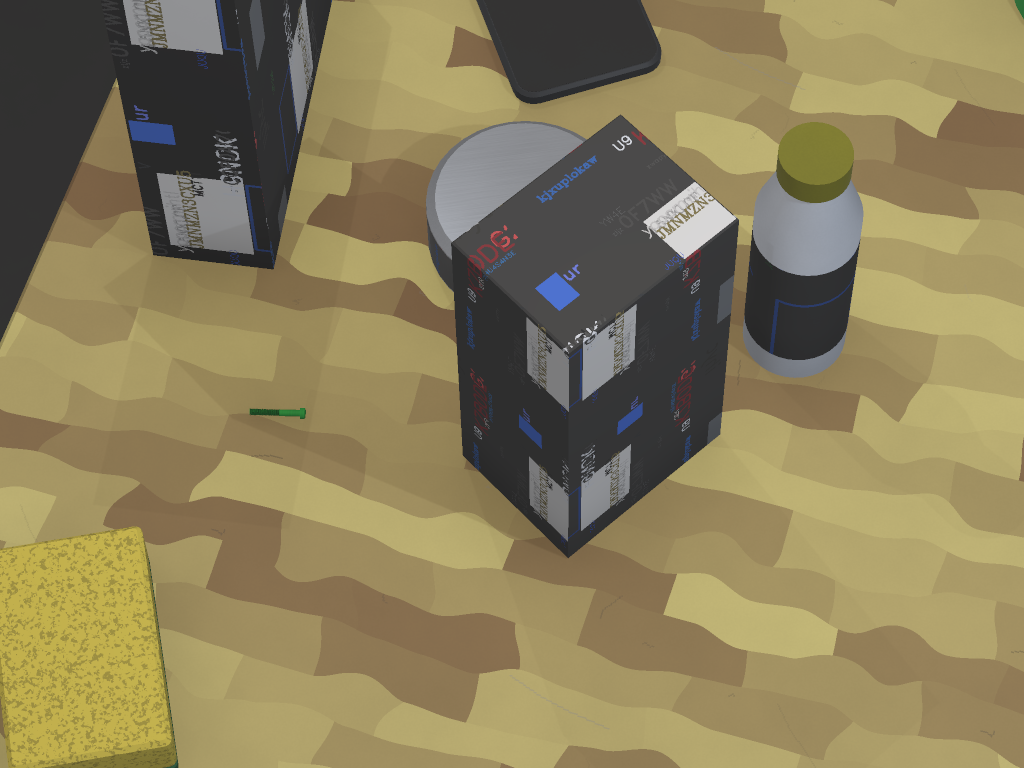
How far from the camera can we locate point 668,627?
51.39 inches

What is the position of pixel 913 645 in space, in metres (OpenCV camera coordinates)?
(0.164, 0.107, 1.300)

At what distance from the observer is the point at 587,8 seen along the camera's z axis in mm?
1454

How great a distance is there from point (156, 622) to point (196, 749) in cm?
5.4

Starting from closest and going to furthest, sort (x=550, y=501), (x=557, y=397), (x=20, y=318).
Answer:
(x=557, y=397), (x=550, y=501), (x=20, y=318)

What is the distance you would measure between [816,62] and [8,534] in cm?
42.3

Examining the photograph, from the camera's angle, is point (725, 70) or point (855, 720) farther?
point (725, 70)

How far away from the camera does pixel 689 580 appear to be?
1.316 meters

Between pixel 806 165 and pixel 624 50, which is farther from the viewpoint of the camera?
pixel 624 50

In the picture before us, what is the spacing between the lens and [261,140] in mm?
1324

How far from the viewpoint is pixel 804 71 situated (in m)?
1.445

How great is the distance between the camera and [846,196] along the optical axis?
1270mm

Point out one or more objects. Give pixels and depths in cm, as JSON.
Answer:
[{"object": "bottle", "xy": [803, 254], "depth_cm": 128.0}]

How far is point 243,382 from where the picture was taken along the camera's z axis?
136.7 cm

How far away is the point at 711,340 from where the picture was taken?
49.98 inches

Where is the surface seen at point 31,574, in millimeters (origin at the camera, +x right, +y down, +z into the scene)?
(-194, 77, 1288)

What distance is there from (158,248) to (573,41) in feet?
0.698

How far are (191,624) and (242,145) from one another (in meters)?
0.198
